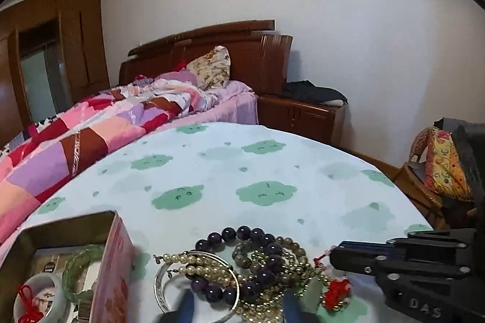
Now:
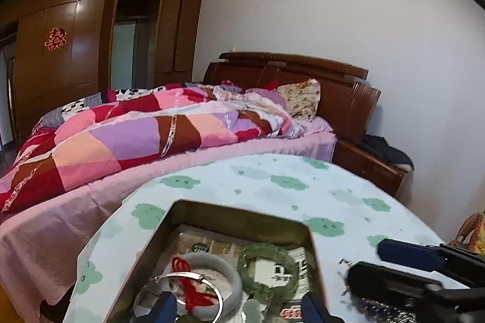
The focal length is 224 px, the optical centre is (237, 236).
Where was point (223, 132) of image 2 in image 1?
[129, 129]
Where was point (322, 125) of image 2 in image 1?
[238, 88]
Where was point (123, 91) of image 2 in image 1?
[42, 122]
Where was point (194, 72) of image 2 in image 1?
[110, 77]
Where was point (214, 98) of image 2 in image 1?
[122, 98]
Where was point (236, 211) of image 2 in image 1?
[58, 223]
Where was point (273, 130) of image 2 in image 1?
[182, 109]
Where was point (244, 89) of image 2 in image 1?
[154, 78]
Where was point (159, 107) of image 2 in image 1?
[67, 128]
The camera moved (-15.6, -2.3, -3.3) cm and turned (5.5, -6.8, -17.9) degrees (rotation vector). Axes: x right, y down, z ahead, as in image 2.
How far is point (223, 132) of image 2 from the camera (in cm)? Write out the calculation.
Match in image 1: (129, 129)
Lens distortion: too large to triangulate
Estimated depth ≈ 92.7 cm
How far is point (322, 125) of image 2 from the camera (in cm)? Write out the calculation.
Match in image 1: (238, 88)
Lens distortion: too large to triangulate
Estimated depth ≈ 138.7 cm
